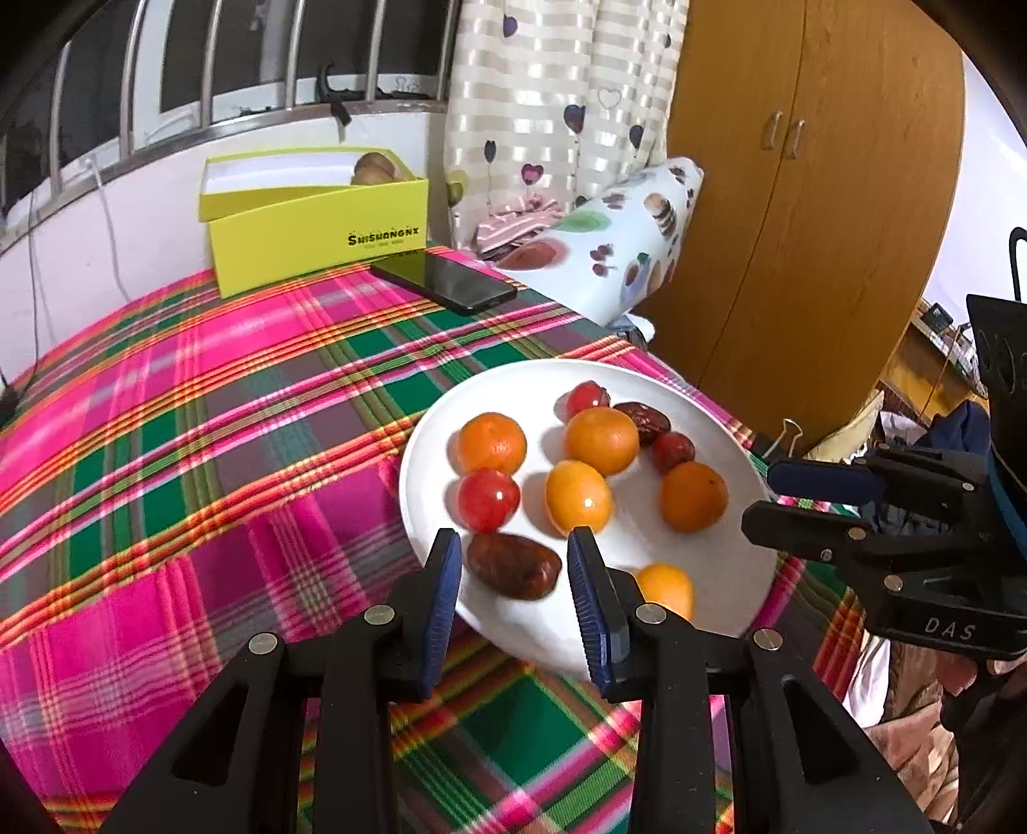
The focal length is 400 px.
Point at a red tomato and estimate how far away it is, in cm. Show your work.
Location: (486, 493)
Endpoints: (457, 501), (520, 501)
Size in pixels = 520 - 457 = 63 px
Physical size ≈ 2.8 cm
Distance = focal length × physical size / size in pixels = 400 × 2.8 / 63 = 17.8 cm
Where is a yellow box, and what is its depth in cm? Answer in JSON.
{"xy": [280, 215], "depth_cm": 32.2}
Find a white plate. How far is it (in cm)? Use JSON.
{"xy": [732, 571], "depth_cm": 16.8}
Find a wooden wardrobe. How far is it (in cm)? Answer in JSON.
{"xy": [743, 317], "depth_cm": 79.6}
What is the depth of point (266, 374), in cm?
25.2
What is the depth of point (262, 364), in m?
0.260
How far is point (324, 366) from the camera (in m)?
0.265
